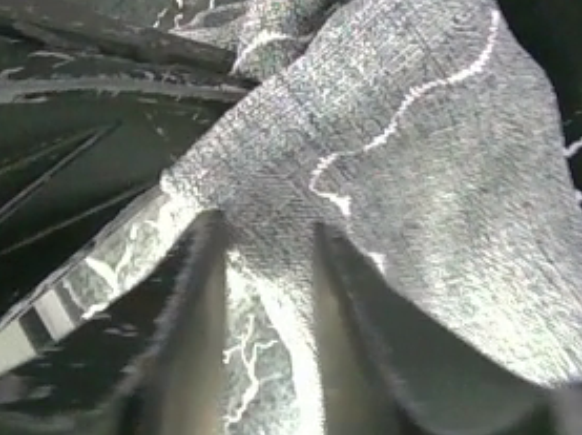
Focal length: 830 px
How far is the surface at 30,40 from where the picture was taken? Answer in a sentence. The surface at 30,40 lies at roughly 132mm from the camera.
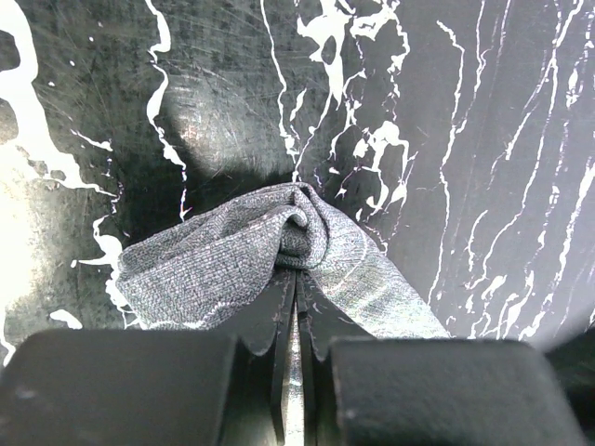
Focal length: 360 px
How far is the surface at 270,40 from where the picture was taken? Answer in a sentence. The surface at 270,40 lies at roughly 123mm from the camera.
